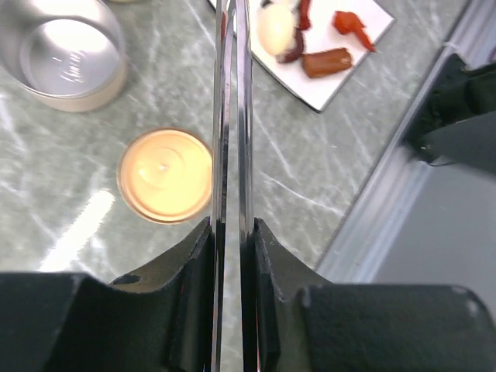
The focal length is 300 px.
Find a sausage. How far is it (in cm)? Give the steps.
Position in the image: (319, 65)
Edge pixels: (325, 51), (329, 73)
Size in pixels = √((329 - 325)² + (73 - 51)²) = 22 px
True size ≈ 3.1 cm
Distance from the camera = focal length × true size / size in pixels = 300 × 3.1 / 22 = 42.3 cm
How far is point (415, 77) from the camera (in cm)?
50.4
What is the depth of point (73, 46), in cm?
34.8
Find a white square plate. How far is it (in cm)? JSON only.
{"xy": [315, 92], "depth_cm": 42.1}
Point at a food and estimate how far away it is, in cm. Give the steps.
Position in the image: (276, 19)
Edge pixels: (257, 30), (294, 30)
Size in pixels = 294 - 257 = 37 px
True size ≈ 4.8 cm
Distance from the camera = focal length × true size / size in pixels = 300 × 4.8 / 37 = 38.9 cm
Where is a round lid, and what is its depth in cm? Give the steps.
Position in the image: (164, 176)
Edge pixels: (163, 222), (166, 129)
Size in pixels = √((166 - 163)² + (222 - 129)²) = 93 px
True size ≈ 10.8 cm
Distance from the camera = focal length × true size / size in pixels = 300 × 10.8 / 93 = 34.8 cm
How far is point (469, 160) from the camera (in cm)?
16.1
